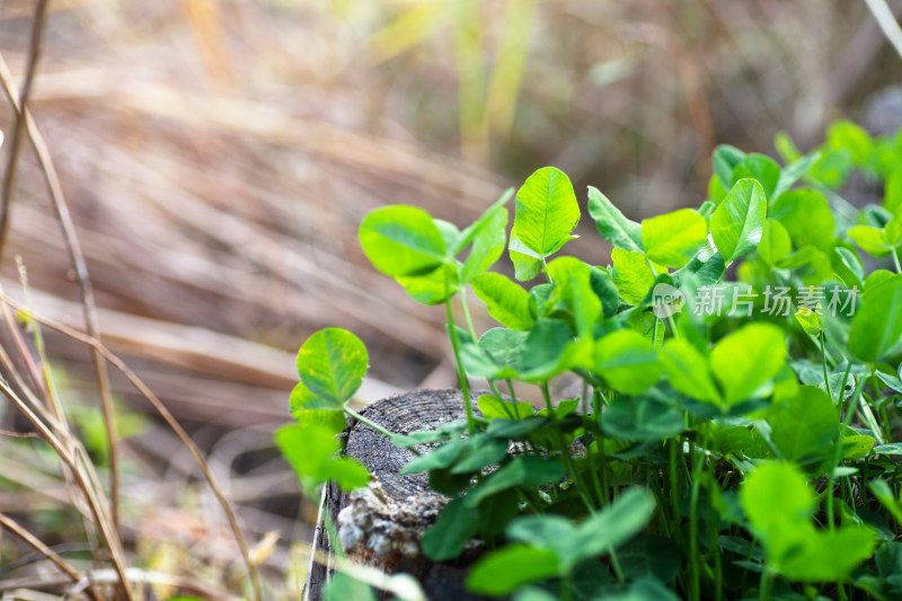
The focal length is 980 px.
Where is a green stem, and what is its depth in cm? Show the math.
Pixel: (838, 443)
Edge pixels: (827, 524), (851, 364)
Size in pixels = √((851 − 827)² + (524 − 364)²) = 162 px
Physical size ≈ 5.0 cm
Distance from the camera = focal length × physical size ÷ size in pixels = 980 × 5.0 ÷ 162 = 30.2 cm
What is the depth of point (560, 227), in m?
0.349
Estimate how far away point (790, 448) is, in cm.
31.3
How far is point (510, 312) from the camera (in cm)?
33.1
